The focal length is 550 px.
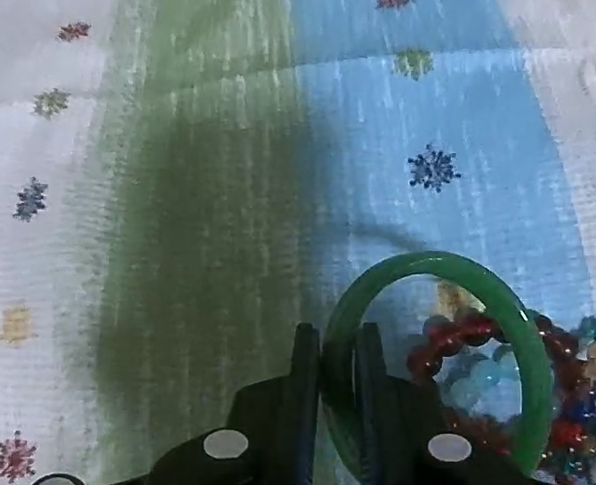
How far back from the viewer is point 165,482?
7.2cm

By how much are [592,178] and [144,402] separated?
0.213m

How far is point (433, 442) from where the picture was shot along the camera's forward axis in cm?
7.9

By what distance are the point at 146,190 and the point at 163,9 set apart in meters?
0.122

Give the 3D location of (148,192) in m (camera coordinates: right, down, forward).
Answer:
(-0.067, -0.022, 0.237)

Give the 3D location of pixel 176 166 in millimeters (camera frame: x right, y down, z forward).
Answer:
(-55, -34, 243)

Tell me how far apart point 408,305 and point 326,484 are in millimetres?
76

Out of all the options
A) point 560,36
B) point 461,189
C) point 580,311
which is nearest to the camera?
point 580,311

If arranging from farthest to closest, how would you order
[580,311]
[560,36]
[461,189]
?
[560,36] → [461,189] → [580,311]

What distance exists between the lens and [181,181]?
239mm

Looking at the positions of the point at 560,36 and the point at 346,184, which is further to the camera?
the point at 560,36

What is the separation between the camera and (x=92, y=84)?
0.267 m

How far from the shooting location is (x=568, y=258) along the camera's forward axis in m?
0.209

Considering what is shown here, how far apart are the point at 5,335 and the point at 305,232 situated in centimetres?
14.0

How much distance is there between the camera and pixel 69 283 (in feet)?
0.724

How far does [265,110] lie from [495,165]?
4.31 inches

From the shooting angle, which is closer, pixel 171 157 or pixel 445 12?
pixel 171 157

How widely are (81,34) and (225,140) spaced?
12.6 centimetres

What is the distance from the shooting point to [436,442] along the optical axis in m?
0.078

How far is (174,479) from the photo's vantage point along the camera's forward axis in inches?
2.86

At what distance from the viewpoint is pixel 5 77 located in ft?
0.907

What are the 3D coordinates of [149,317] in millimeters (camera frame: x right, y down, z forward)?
(-60, 30, 213)

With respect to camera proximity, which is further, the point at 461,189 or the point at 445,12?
the point at 445,12
